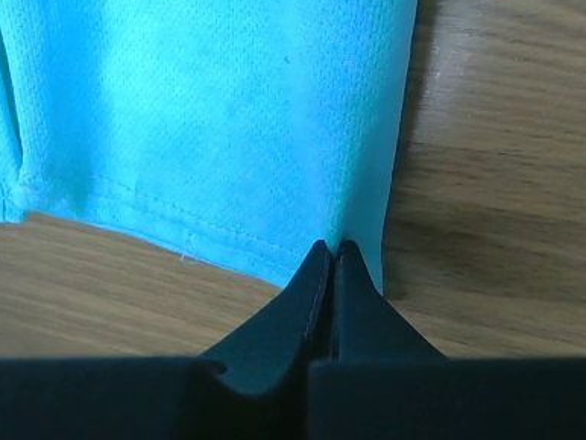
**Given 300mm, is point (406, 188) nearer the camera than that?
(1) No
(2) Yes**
2

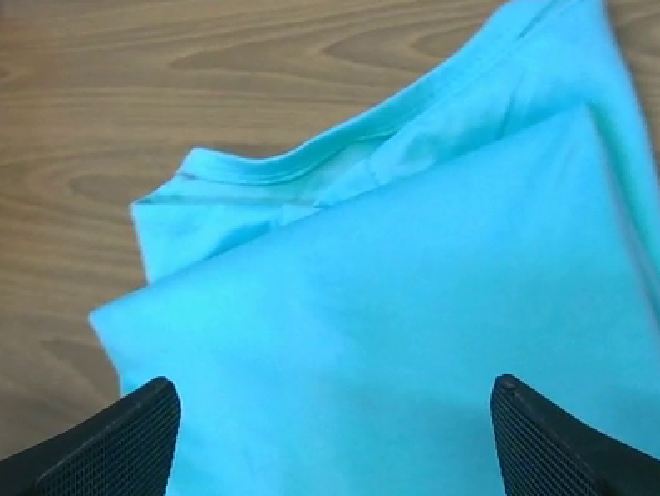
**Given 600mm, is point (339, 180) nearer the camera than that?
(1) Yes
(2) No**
1

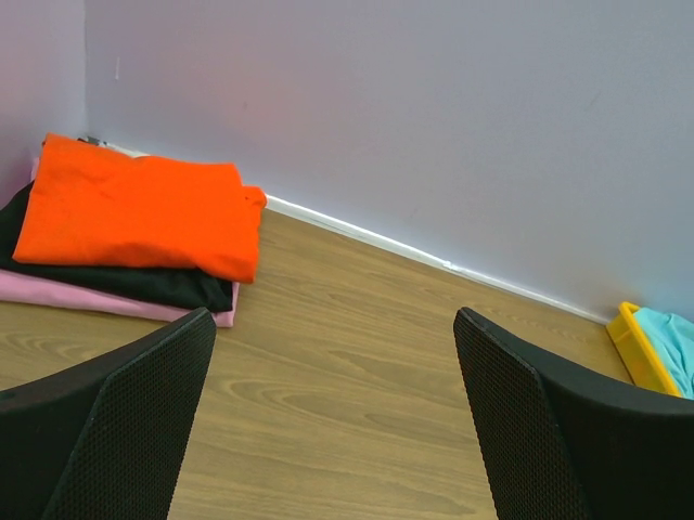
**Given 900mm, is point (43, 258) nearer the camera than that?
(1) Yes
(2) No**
1

